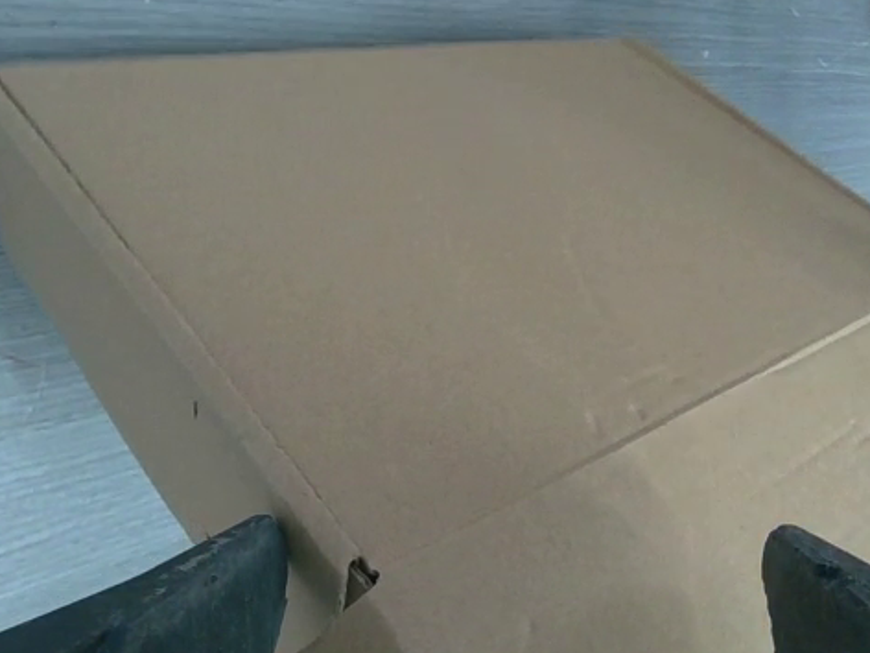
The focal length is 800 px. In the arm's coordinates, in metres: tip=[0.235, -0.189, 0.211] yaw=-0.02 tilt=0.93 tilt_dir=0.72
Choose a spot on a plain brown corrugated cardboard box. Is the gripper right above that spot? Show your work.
Plain brown corrugated cardboard box: at (485, 316)
Going straight down, the gripper lands at: (522, 526)
Offset right in the image ≈ 0.024 m (as if seen from straight overhead; perspective puts the point's pixel left of the landing spot)
Offset up in the image ≈ 0.032 m
Image right, in the arm's axes = (cos(yaw), sin(yaw)) = (cos(-0.02), sin(-0.02)) = (1.000, -0.020)
Image up, in the arm's axes = (-sin(yaw), cos(yaw)) = (0.020, 1.000)
Move = offset right × image right + offset up × image up = 0.024 × (1.000, -0.020) + 0.032 × (0.020, 1.000) = (0.025, 0.032) m
Goal = tip + move = (0.235, -0.189) + (0.025, 0.032) = (0.260, -0.157) m
Length of the move = √(0.025² + 0.032²) = 0.041 m
Lined up (within 0.02 m)? 0.041 ≥ 0.02, so no
